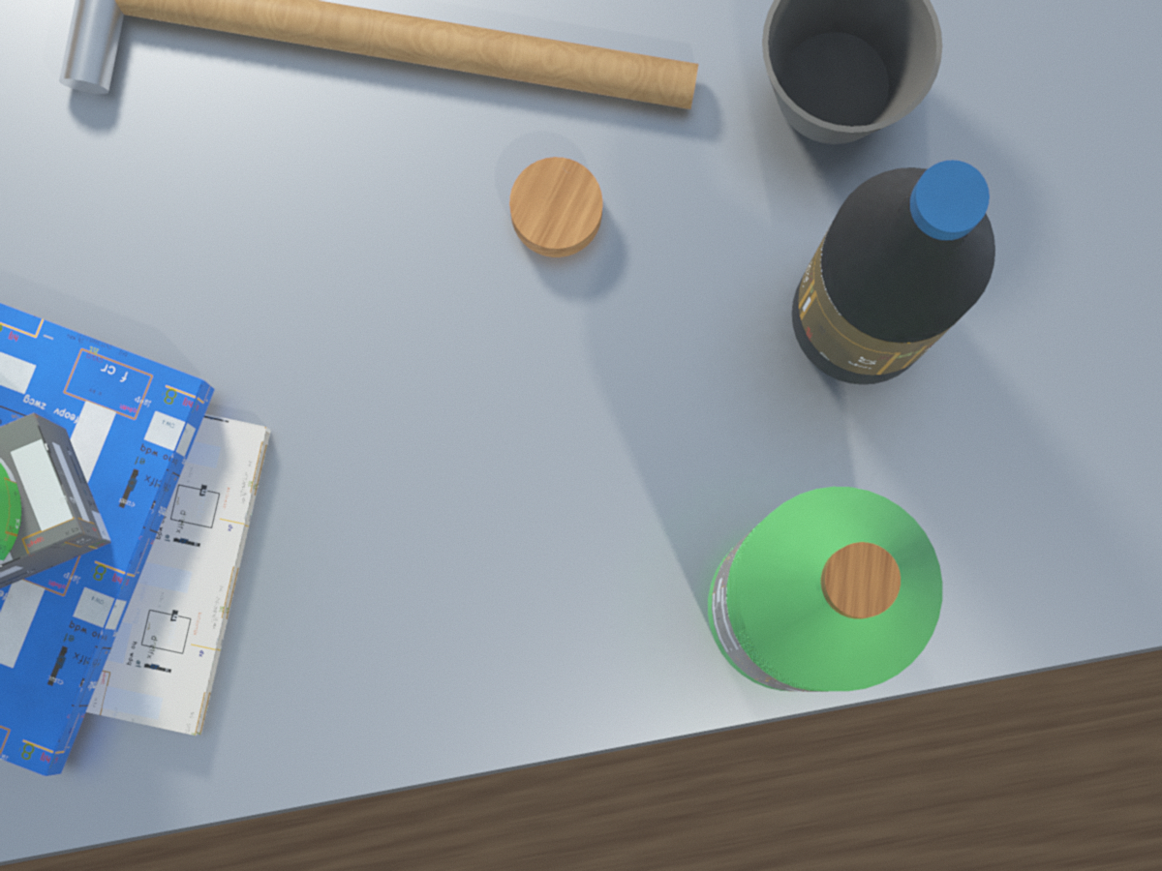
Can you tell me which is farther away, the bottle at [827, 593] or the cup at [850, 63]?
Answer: the cup
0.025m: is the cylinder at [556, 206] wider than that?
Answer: yep
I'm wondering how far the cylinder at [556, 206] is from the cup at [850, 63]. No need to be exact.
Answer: around 0.2m
